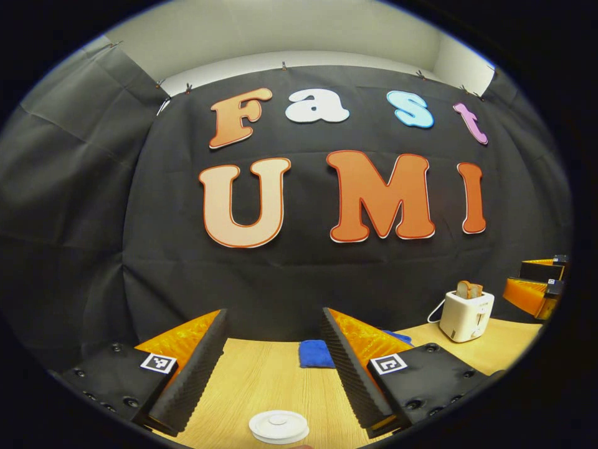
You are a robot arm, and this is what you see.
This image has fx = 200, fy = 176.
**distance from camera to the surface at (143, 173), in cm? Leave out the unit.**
60.1

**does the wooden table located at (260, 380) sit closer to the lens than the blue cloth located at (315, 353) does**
yes

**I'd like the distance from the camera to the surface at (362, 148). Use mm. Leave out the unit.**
586

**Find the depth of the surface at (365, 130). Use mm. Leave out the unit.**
596

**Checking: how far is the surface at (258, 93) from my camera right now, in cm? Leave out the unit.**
67.2

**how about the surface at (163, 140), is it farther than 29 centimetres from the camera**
yes

